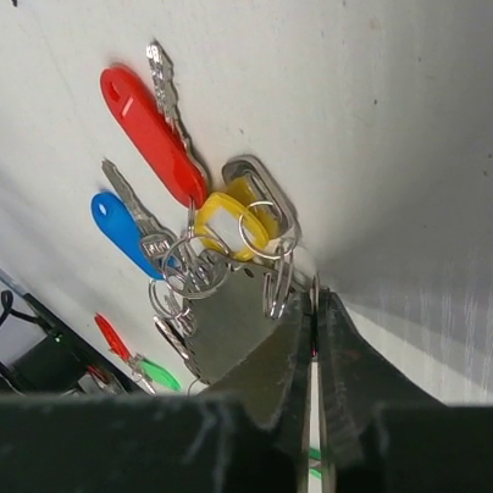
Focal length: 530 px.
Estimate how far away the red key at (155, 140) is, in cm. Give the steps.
Actual size ~ 4.8 cm
Edge pixels: (108, 69), (200, 207)
Size in the image = sqrt((200 - 108)**2 + (207 - 69)**2) = 166 px
Depth = focal length * actual size / size in the image = 530 * 4.8 / 166 = 15.3 cm
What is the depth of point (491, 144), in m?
0.09
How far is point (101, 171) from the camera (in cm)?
21.4
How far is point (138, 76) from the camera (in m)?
0.15
